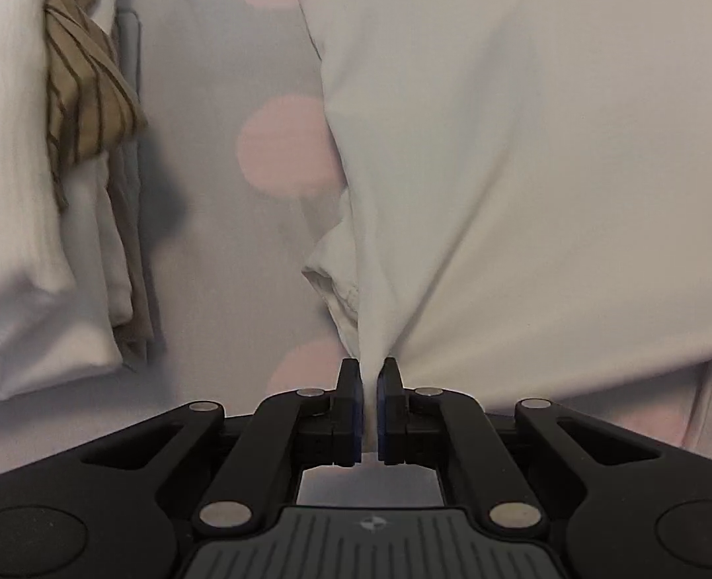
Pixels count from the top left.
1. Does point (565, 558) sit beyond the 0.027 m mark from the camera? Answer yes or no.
Yes.
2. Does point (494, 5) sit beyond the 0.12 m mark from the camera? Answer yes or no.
Yes.
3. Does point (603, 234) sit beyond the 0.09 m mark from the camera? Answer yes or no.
Yes.
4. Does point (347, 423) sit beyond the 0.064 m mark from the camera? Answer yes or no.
Yes.
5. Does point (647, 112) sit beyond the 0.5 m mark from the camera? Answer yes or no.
No.
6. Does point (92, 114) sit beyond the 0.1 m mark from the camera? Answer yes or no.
Yes.
